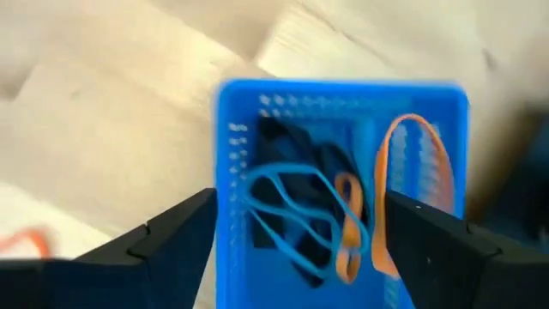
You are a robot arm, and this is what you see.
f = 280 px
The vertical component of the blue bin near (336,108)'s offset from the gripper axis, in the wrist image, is 26 mm up.
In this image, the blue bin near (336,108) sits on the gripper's right.
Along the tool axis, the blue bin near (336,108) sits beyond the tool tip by 53 mm.
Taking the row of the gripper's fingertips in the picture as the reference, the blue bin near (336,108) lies above it.
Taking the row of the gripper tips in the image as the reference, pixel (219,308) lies below it.
